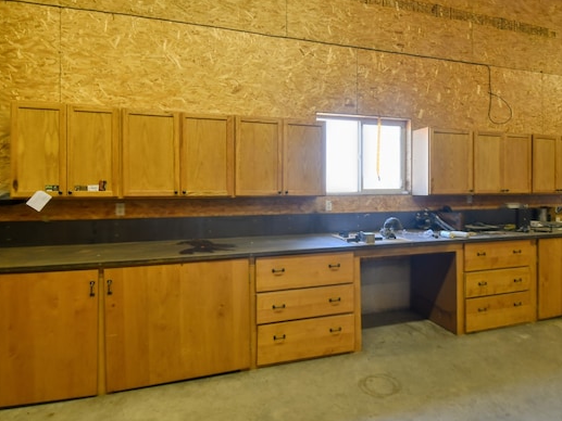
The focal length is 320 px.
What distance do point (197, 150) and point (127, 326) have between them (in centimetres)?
132

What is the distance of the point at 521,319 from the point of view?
291cm

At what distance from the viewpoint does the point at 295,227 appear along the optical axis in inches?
120

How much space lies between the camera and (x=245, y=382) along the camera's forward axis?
2.25m

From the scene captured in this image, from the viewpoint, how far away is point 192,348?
226 cm

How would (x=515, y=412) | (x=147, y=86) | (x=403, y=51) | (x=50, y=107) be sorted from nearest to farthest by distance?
(x=515, y=412), (x=50, y=107), (x=147, y=86), (x=403, y=51)

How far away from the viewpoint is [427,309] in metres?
3.15

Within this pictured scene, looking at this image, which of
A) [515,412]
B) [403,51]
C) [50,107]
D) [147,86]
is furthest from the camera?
[403,51]

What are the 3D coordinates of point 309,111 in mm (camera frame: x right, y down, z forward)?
(280, -965, 3103)

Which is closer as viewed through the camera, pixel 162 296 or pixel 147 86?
pixel 162 296

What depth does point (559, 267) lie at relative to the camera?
2998 mm

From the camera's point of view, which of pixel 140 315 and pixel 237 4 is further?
pixel 237 4

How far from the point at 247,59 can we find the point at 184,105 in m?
0.72

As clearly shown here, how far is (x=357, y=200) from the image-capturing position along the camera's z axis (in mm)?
3285

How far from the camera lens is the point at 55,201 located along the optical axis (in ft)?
8.69

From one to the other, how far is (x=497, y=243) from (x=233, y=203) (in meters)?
2.45

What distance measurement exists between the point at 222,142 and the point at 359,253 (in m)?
1.40

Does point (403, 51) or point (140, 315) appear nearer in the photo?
point (140, 315)

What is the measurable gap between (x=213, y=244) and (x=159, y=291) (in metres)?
0.56

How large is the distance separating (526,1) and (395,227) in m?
3.35

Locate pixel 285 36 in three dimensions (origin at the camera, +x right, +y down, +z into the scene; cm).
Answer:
(5, -165, 304)

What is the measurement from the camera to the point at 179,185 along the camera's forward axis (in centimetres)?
254

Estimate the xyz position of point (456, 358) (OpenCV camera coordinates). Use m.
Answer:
(1.36, 1.15, 2.41)
